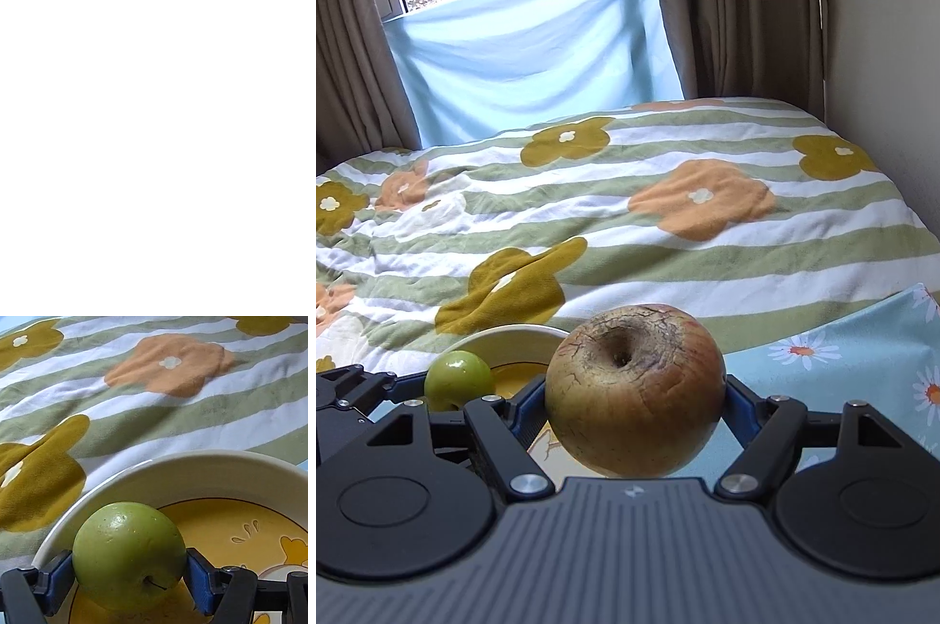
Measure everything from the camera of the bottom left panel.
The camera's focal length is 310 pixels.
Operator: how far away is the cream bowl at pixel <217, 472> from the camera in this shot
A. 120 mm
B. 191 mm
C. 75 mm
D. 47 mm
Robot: B
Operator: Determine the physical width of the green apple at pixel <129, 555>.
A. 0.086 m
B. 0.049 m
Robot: B
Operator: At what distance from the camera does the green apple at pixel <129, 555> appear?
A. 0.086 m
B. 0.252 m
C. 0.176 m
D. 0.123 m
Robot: D
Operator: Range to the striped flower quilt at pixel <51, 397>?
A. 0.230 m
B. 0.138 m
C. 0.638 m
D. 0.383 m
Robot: C
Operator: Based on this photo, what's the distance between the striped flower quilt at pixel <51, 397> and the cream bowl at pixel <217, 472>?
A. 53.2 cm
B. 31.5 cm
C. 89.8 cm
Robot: A
